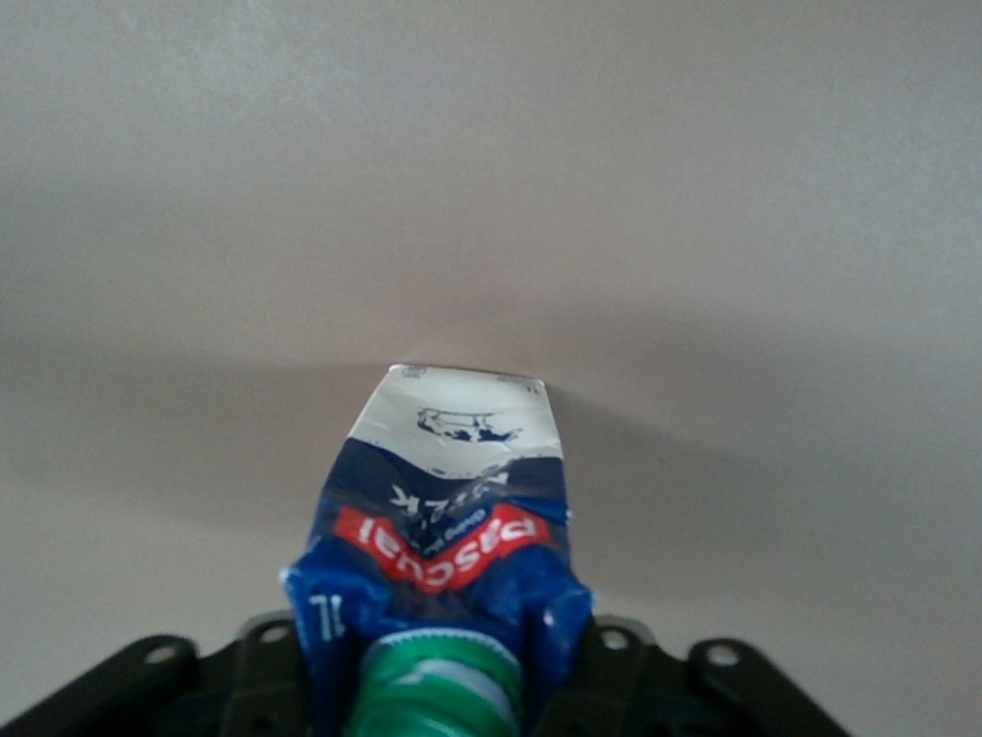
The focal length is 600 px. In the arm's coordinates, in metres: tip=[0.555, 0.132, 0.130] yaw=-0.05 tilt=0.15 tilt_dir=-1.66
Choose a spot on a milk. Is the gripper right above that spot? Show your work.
Milk: at (444, 524)
Going straight down, the gripper lands at: (471, 421)
Offset right in the image ≈ -0.001 m
Offset up in the image ≈ 0.027 m (measured parallel to the ground, though from here the point appears below the landing spot)
Image right, in the arm's axes = (cos(yaw), sin(yaw)) = (cos(-0.05), sin(-0.05)) = (0.999, -0.050)
Image up, in the arm's axes = (-sin(yaw), cos(yaw)) = (0.050, 0.999)
Move = offset right * image right + offset up * image up = -0.001 * (0.999, -0.050) + 0.027 * (0.050, 0.999) = (0.000, 0.027) m
Goal = tip + move = (0.555, 0.132) + (0.000, 0.027) = (0.555, 0.159) m
Length of the move = sqrt(0.000^2 + 0.027^2) = 0.027 m
Lined up (within 0.02 m)? 0.027 >= 0.02, so no
